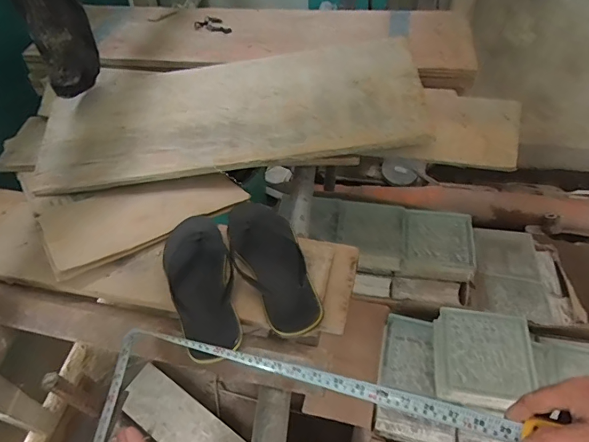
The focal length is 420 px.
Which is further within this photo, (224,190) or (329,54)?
(329,54)

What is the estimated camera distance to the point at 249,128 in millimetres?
847

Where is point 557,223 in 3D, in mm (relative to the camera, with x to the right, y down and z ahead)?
(1193, 13, 1905)

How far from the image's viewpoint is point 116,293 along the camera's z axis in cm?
67.6

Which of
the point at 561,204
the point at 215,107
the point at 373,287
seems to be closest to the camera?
the point at 215,107

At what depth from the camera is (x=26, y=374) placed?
1197 mm

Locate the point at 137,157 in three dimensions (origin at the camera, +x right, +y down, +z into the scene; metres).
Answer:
(-0.314, -0.128, 0.842)

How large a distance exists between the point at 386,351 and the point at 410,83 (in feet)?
2.077

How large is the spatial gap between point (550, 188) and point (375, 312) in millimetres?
1440

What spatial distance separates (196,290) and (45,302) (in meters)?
0.253

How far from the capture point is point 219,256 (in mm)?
679

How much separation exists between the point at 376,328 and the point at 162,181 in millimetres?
662

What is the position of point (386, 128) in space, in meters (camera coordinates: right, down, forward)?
(0.178, -0.179, 0.810)

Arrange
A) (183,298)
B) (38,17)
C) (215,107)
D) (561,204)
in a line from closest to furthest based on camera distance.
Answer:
(183,298) → (38,17) → (215,107) → (561,204)

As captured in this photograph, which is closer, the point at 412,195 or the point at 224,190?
the point at 224,190

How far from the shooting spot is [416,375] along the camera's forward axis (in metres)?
0.978

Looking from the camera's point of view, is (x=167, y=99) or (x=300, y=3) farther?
(x=300, y=3)

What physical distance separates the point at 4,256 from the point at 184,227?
332 mm

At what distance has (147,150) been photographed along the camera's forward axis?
849 millimetres

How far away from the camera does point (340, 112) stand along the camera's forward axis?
833mm

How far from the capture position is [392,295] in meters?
1.232

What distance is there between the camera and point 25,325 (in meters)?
0.683

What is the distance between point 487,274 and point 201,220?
1.033 metres
